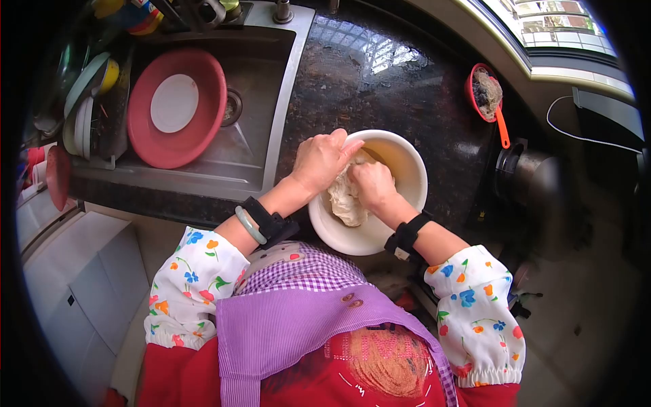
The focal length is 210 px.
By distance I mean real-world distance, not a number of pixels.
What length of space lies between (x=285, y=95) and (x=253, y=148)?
10.15 inches

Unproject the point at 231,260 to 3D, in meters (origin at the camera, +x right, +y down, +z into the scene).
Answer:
(-0.128, 0.072, 0.228)

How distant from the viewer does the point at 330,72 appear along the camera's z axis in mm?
359

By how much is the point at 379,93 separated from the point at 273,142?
24.8 cm

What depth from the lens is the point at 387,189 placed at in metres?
0.35

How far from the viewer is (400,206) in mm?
330

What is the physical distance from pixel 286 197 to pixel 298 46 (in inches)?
12.20

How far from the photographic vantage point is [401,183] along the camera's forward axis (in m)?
0.42

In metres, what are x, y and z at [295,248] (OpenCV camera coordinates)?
(-0.075, 0.089, 0.395)

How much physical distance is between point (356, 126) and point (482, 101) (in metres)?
0.36

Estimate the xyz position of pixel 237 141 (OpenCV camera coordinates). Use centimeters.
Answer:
(-28.2, -17.8, 54.2)

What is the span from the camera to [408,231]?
0.30 m

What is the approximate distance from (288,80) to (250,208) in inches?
10.28

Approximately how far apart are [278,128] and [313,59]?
0.526 ft

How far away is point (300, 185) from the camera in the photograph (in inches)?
11.22

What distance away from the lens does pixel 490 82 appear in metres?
0.36

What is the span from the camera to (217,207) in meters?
0.40

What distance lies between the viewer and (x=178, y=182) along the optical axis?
370 millimetres
